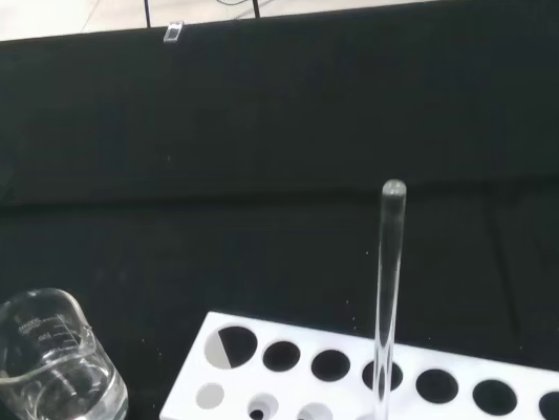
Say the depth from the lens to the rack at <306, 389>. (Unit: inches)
13.3 inches
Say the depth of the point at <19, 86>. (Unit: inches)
30.9 inches
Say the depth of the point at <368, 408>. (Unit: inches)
12.8 inches
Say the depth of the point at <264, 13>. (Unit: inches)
96.5 inches
